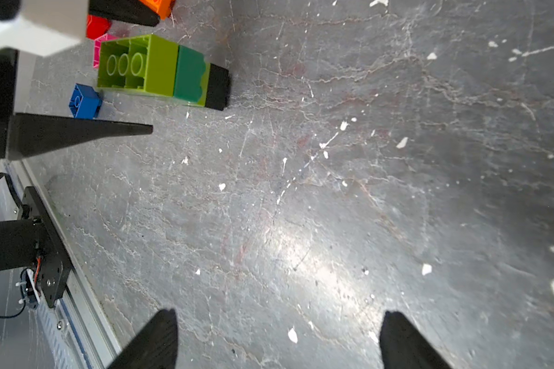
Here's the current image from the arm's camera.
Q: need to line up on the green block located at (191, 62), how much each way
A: left: 6.4 cm and up: 3.8 cm
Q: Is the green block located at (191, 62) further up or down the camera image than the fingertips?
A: up
